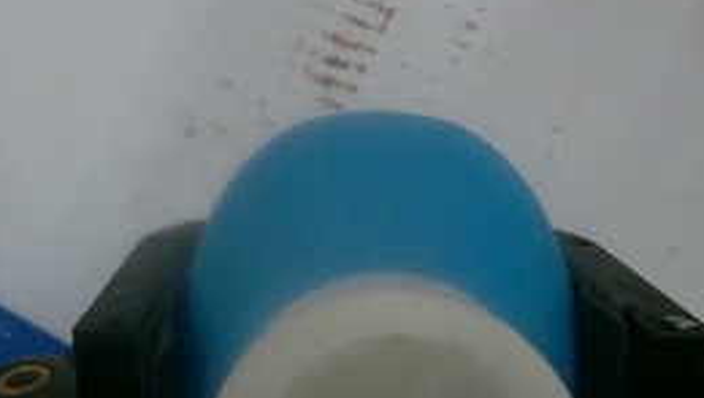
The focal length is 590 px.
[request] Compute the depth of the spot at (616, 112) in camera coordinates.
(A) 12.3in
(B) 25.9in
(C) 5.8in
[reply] (A) 12.3in
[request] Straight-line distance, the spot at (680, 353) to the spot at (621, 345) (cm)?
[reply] 0.7cm
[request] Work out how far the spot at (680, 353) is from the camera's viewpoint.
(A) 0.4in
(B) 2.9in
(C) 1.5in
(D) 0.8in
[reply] (B) 2.9in
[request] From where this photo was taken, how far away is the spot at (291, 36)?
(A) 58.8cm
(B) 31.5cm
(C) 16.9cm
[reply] (B) 31.5cm
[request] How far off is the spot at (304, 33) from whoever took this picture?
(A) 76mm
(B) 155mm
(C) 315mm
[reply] (C) 315mm
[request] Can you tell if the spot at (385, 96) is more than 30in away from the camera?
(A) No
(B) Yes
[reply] (A) No
